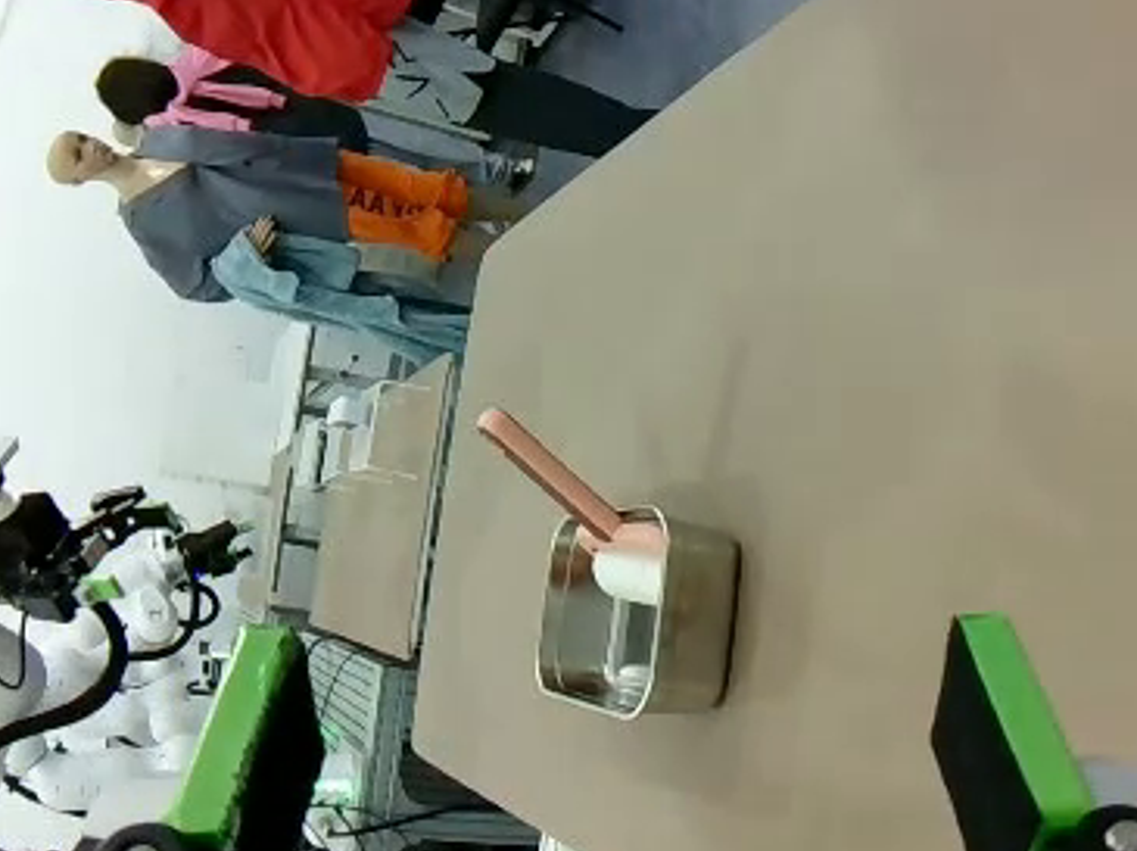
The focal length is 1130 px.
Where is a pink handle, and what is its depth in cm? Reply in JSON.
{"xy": [562, 484], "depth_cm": 68.1}
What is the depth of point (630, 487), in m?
0.829
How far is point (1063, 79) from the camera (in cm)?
49.5
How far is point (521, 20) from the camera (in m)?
3.978
